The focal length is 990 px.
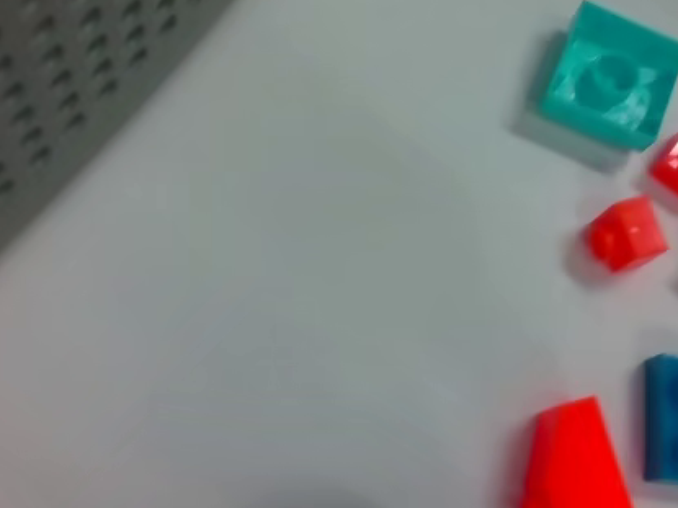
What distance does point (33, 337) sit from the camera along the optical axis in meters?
0.24

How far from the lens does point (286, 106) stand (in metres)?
0.26

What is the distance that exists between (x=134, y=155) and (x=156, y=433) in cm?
7.0

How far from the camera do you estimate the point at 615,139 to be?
0.27 metres

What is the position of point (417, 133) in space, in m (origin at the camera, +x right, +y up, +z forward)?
(0.021, 0.032, 0.265)

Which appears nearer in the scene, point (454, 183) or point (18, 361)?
point (18, 361)

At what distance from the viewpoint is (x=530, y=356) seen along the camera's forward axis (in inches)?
9.95

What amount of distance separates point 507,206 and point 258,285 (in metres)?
0.07

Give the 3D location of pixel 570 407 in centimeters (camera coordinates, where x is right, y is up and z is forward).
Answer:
(5.6, -3.7, 23.9)

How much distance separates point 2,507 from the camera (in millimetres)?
225

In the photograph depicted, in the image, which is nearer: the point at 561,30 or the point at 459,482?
the point at 459,482

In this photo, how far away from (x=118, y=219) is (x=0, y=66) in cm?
8.0

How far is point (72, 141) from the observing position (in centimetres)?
21.8

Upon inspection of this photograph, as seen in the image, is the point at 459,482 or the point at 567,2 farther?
the point at 567,2

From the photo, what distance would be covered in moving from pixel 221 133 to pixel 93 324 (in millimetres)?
58

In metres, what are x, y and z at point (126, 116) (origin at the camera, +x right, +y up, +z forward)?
(-0.051, 0.033, 0.240)

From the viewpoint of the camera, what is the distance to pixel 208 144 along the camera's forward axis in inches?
10.06

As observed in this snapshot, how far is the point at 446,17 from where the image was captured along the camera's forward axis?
276 mm

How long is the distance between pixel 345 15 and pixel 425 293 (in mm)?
80

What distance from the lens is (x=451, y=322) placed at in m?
0.25

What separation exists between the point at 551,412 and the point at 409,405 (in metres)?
0.04
